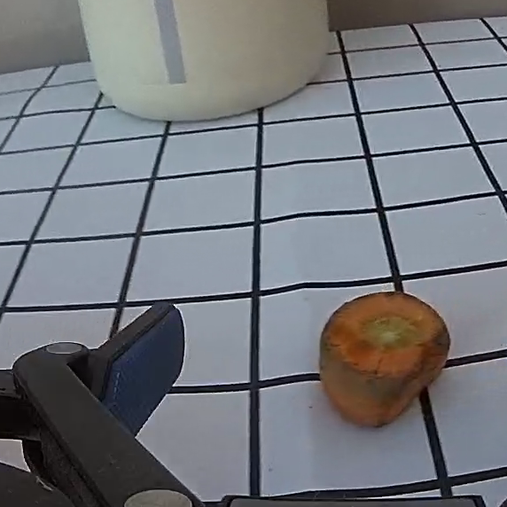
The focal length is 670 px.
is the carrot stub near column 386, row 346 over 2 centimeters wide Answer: Yes
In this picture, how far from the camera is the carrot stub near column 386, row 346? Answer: Approx. 6 inches
